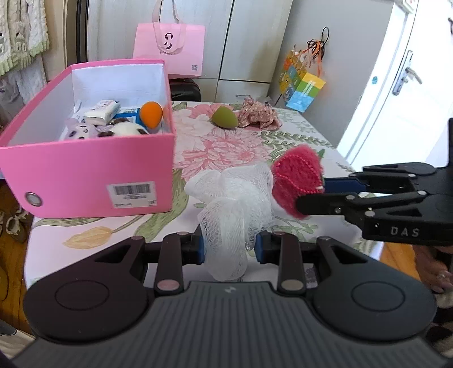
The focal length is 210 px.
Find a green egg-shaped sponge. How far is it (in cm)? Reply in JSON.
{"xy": [224, 117], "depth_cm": 40.4}
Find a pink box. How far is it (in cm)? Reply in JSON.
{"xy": [71, 175], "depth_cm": 16.2}
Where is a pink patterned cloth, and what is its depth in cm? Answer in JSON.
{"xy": [254, 111], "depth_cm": 41.2}
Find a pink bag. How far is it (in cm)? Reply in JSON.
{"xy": [178, 42], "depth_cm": 79.3}
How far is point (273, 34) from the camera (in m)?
1.00
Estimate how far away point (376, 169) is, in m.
0.19
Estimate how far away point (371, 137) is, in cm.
79.2
